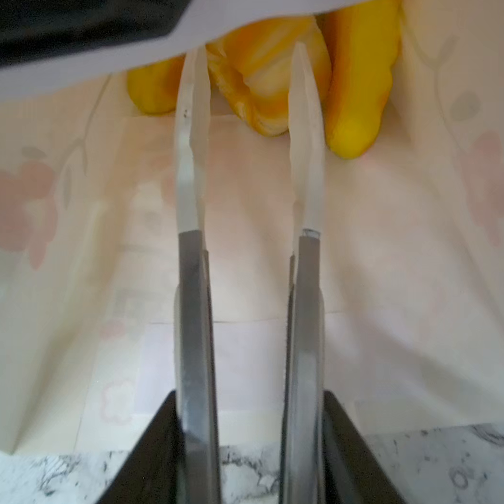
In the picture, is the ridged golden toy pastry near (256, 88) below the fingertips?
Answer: no
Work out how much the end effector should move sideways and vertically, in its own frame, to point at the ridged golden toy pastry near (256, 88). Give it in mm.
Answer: right 4 millimetres, then up 69 millimetres
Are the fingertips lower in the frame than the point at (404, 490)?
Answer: no
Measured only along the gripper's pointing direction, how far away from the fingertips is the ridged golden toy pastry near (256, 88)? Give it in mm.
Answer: ~149 millimetres
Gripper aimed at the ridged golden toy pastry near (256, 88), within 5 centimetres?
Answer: no
